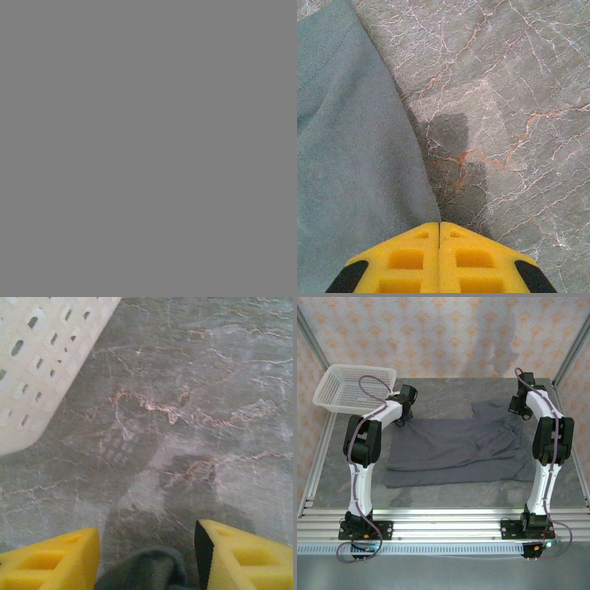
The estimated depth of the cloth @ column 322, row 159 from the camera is 14.3 centimetres.
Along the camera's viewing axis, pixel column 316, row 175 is 14.3 centimetres out.
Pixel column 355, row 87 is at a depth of 14.0 centimetres.
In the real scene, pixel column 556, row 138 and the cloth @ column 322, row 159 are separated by 14.5 centimetres, point to point.
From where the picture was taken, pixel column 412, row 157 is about 14.1 centimetres away.
